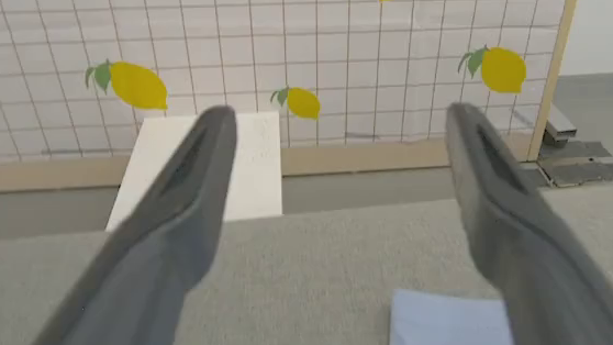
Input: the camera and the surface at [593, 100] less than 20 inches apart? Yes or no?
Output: No
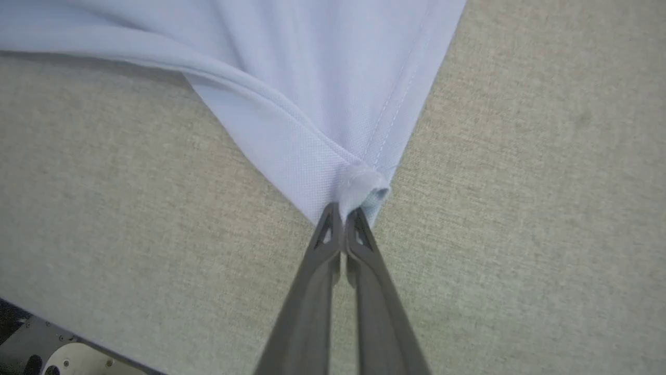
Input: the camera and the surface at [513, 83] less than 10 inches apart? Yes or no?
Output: Yes
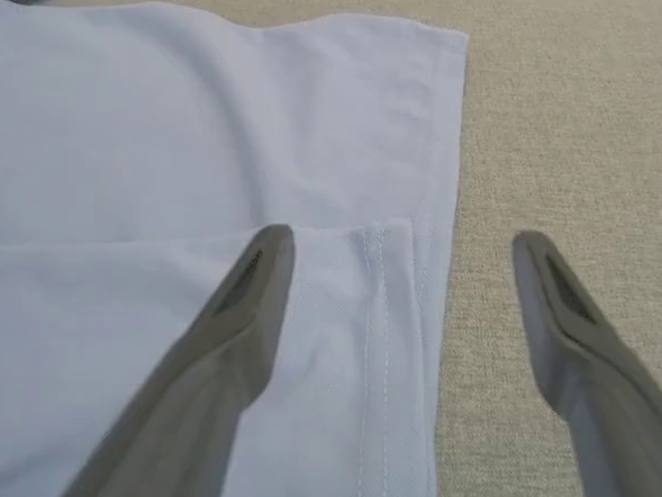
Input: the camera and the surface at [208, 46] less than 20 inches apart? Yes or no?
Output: Yes
